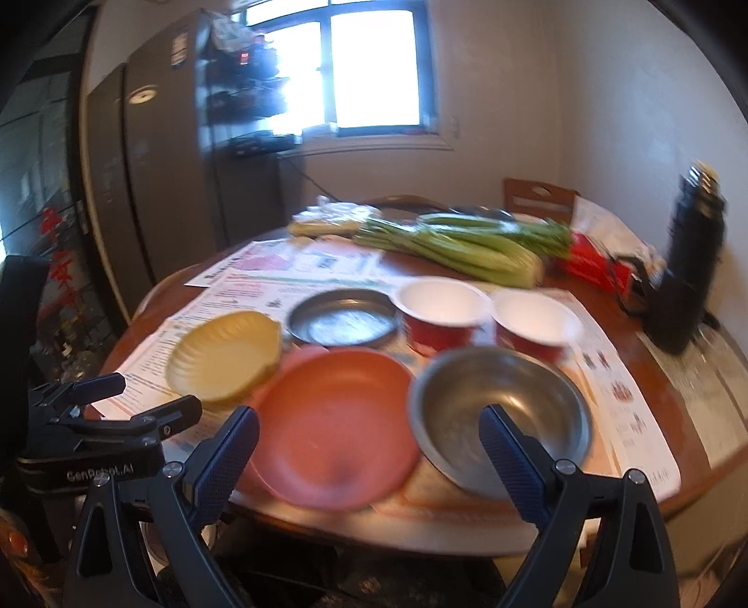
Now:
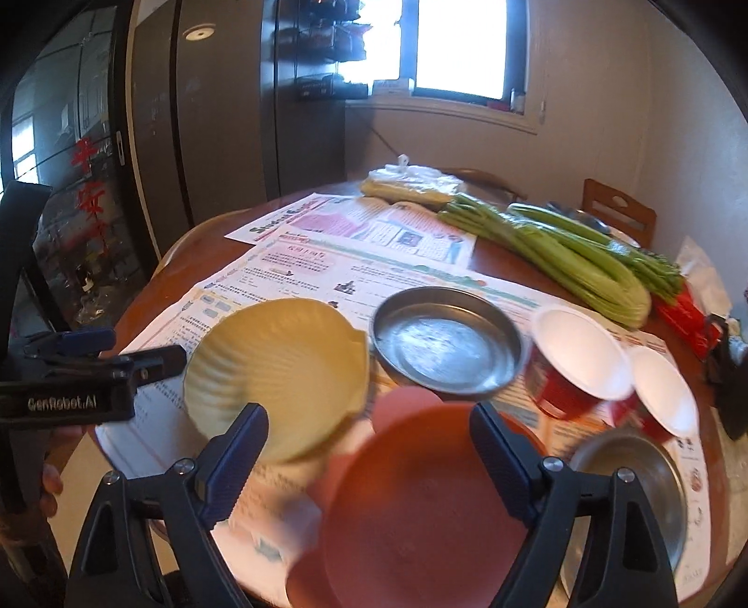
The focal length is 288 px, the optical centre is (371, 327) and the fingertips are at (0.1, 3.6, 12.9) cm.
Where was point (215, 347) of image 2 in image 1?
[184, 349]
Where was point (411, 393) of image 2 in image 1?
[306, 348]
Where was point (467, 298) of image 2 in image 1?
[359, 291]
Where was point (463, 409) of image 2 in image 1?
[341, 353]
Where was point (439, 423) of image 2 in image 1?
[323, 364]
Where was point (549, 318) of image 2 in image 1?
[415, 287]
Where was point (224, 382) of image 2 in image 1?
[190, 369]
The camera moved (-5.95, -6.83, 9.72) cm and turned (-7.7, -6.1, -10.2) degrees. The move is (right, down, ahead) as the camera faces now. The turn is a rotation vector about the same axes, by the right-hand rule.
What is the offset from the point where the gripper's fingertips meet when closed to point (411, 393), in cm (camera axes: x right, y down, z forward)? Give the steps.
Match in image 1: (306, 348)
Lens distortion: small
Without the rotation = (306, 348) rotated by (7.7, 6.1, 10.2) degrees = (338, 300)
Shift in y = 300 - 393 = -93 px
Pixels from centre = 300 - 327 = -27 px
Depth = (focal length × move down - pixels from centre × move ahead) / shift = (288 × (-6.83) - (-27) × 9.72) / (-93) = (-1967.04 - (-262.44)) / (-93) = -1704.6 / (-93) = 18.3 cm
Right of the camera = (x - centre x) × depth / focal length = (411 - 371) × 18.3 / 288 = 2.5 cm
Down from the camera = (y - centre y) × depth / focal length = (393 - 327) × 18.3 / 288 = 4.2 cm
From the fingertips = (right, down, depth) - fingertips = (2.5, 4.2, 18.3) - (0.1, 3.6, 12.9) = (2.4, 0.6, 5.4) cm
Between the fingers? no
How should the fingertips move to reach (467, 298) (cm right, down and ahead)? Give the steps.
Match in image 1: (359, 291)
Lens distortion: too large to triangulate
Depth by eye ≈ 28.6 cm
Right of the camera ≈ 10.0 cm
Down from the camera ≈ -3.0 cm
From the fingertips = (right, down, depth) - fingertips = (10.0, -3.0, 28.6) - (0.1, 3.6, 12.9) = (9.9, -6.6, 15.7) cm
Between the fingers? no
